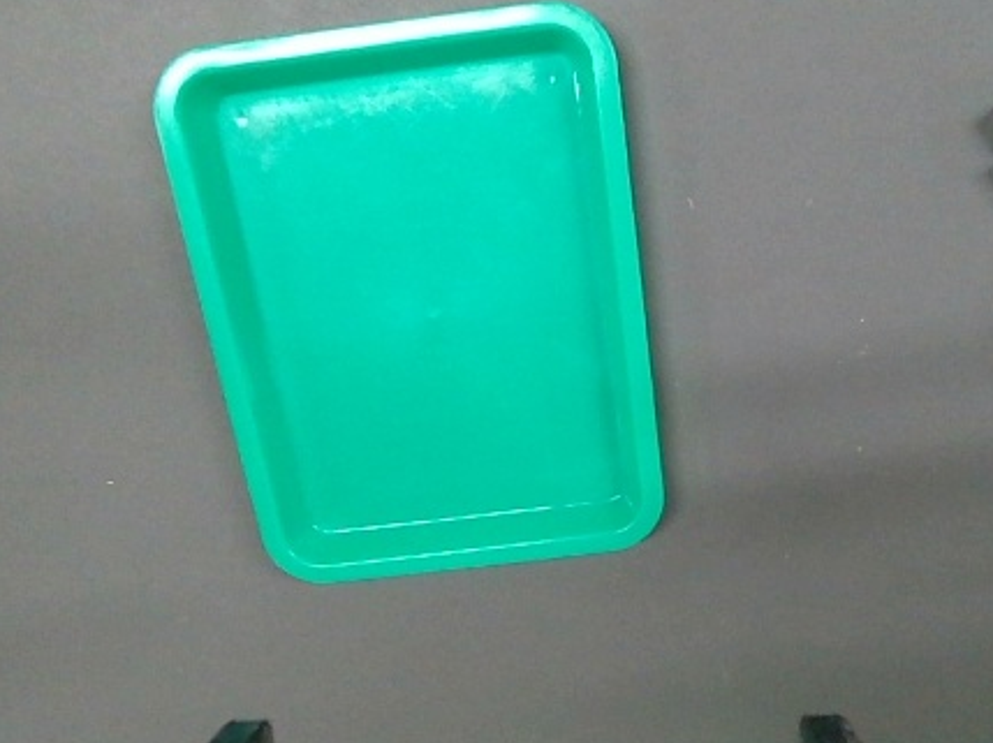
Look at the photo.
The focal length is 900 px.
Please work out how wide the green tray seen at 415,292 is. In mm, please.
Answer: 265
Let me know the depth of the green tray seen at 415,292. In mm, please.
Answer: 563
